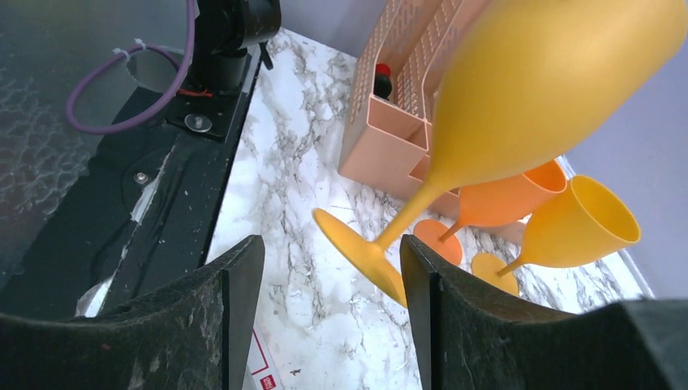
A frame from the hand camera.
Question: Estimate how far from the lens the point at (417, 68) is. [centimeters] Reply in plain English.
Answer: The point at (417, 68) appears at a camera distance of 58.2 centimeters.

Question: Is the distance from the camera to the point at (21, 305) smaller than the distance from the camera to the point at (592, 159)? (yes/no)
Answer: yes

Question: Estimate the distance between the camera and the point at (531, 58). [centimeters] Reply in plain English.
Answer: The range from the camera to the point at (531, 58) is 14.2 centimeters.

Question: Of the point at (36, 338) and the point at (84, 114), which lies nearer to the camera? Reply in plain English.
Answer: In the depth comparison of the point at (36, 338) and the point at (84, 114), the closer one is the point at (36, 338).

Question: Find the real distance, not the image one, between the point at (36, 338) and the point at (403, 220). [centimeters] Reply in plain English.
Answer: The estimated distance from the point at (403, 220) to the point at (36, 338) is 15.6 centimeters.

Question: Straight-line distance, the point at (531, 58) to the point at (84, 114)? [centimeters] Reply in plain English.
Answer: Between the point at (531, 58) and the point at (84, 114), the distance is 41.3 centimeters.

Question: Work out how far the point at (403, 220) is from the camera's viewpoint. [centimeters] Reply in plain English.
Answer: The camera is separated from the point at (403, 220) by 18.3 centimeters.

